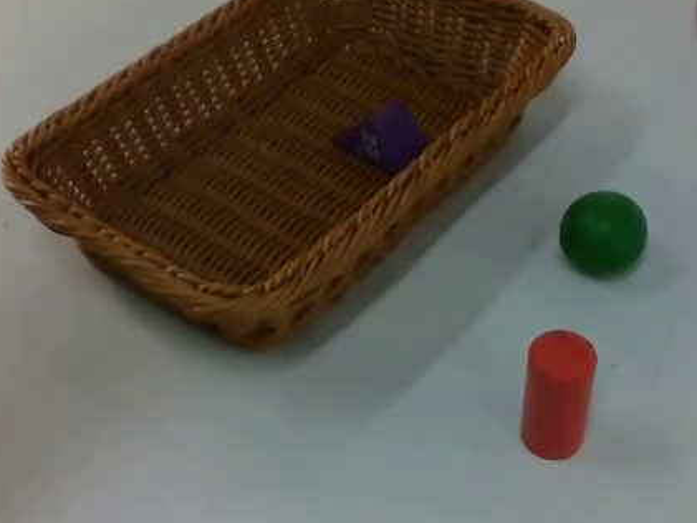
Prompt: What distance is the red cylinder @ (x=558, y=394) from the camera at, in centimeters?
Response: 41.9

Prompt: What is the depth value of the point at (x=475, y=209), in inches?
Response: 22.8

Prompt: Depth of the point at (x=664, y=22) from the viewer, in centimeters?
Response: 70.5

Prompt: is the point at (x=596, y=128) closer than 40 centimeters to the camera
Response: No

